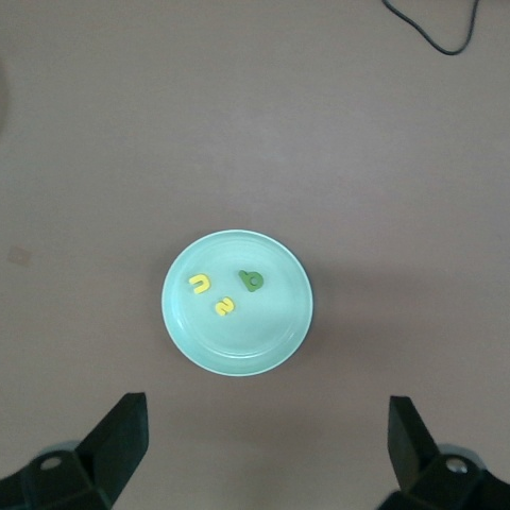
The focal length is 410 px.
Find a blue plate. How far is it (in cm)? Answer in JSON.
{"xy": [236, 292], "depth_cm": 56.2}
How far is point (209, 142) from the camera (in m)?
0.539
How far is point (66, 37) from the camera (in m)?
0.521
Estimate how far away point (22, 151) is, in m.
0.539
